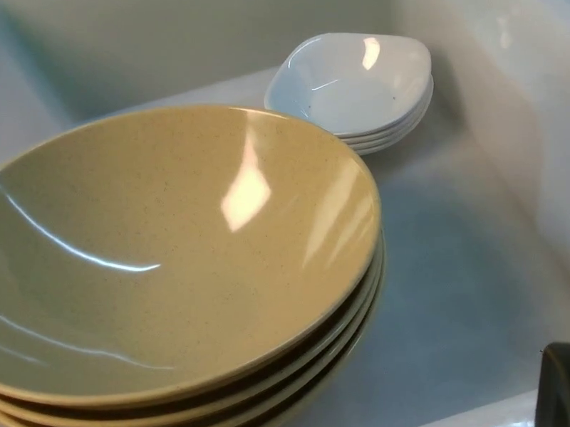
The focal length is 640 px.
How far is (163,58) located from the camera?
61.4 cm

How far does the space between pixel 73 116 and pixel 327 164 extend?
1.147 feet

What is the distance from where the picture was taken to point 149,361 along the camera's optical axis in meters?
0.36

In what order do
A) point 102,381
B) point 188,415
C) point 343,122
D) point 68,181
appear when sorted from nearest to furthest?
point 188,415 < point 102,381 < point 68,181 < point 343,122

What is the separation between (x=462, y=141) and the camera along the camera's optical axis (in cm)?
50.7

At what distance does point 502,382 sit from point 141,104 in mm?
433

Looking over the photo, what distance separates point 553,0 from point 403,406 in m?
0.25

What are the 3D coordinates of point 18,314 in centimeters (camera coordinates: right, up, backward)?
(-13.4, -5.1, -34.3)

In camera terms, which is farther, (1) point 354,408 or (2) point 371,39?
(2) point 371,39

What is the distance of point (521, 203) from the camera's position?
0.44 meters

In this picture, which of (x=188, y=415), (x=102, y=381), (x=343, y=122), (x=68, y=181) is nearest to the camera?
(x=188, y=415)

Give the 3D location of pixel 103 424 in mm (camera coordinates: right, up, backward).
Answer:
(-70, -82, -258)

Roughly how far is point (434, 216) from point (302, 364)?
220mm

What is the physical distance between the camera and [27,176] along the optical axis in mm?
384

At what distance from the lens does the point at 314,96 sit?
53.9cm

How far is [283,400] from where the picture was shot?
283 mm

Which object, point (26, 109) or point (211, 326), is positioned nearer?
point (211, 326)

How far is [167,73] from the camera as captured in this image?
62.4 cm

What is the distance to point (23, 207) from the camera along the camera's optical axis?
1.241 feet

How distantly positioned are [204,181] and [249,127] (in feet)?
0.15

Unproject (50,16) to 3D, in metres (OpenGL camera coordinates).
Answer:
(-0.195, 0.166, -0.572)

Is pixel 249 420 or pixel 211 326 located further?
pixel 211 326

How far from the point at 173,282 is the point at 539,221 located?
0.798 feet
